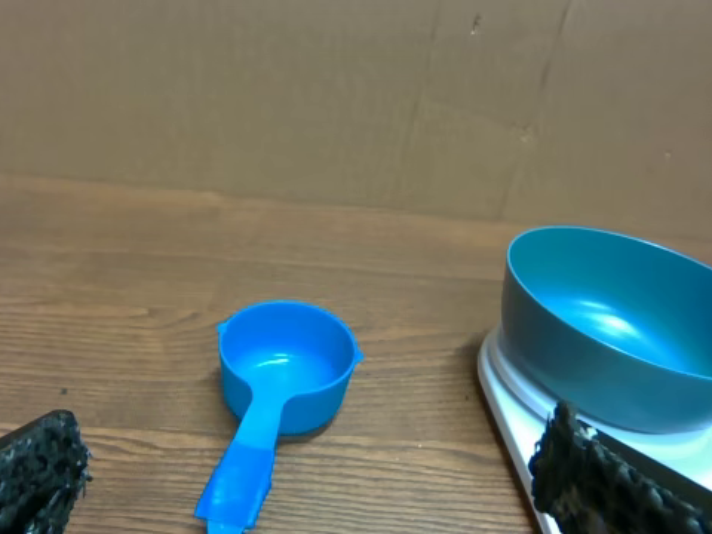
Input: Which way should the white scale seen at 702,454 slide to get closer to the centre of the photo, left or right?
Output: Left
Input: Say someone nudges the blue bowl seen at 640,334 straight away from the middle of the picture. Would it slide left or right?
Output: Right
